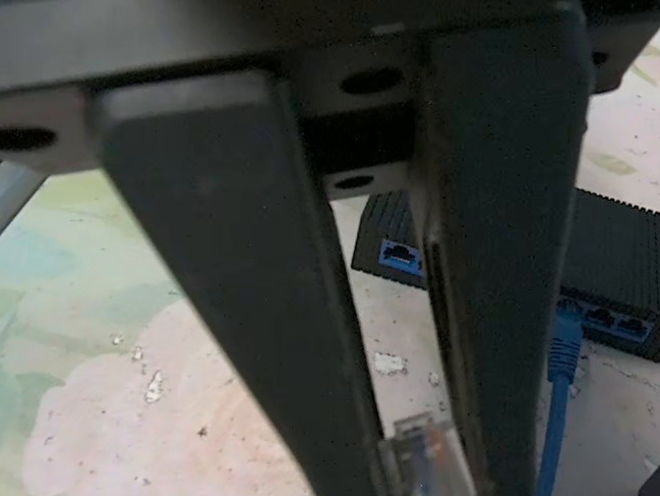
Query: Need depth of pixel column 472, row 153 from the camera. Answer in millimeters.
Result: 79 mm
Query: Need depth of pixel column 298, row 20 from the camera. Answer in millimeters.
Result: 79 mm
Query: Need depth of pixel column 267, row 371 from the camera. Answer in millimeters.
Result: 85 mm
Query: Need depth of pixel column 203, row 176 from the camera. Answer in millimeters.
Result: 81 mm
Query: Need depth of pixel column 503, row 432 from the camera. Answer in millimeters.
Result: 85 mm
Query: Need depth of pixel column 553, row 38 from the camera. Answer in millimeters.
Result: 77 mm
